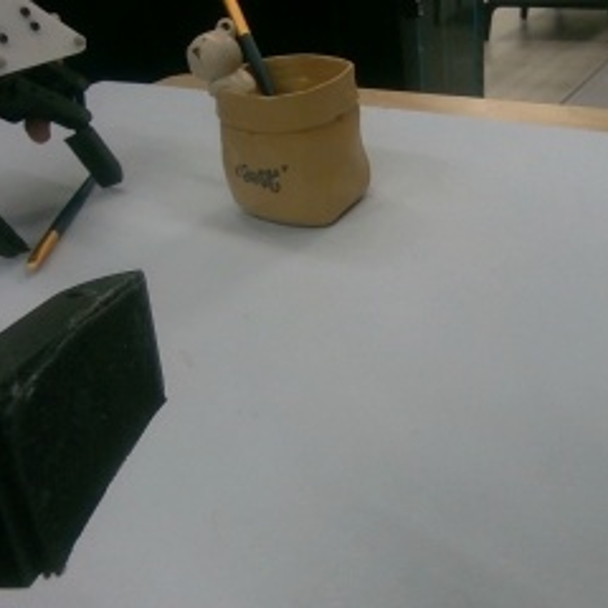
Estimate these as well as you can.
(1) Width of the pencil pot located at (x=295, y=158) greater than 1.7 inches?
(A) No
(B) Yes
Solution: (B)
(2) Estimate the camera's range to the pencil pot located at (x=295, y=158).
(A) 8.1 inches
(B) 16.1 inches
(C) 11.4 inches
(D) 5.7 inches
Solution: (C)
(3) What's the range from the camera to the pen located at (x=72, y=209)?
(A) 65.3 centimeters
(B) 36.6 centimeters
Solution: (B)
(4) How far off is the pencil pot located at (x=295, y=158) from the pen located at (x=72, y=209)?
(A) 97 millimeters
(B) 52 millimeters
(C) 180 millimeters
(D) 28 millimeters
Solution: (C)
